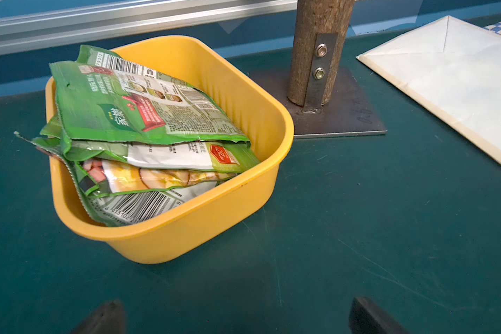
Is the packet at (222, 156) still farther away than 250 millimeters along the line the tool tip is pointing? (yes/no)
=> no
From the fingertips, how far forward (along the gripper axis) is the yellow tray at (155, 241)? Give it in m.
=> 0.041 meters
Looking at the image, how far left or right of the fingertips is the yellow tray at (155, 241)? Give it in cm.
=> 4.8 centimeters to the left
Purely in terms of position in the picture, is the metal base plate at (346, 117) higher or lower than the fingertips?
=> higher
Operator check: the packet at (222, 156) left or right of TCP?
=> left
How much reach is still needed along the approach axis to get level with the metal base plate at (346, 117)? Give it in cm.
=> 18.7 centimeters
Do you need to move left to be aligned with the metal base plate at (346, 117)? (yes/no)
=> no
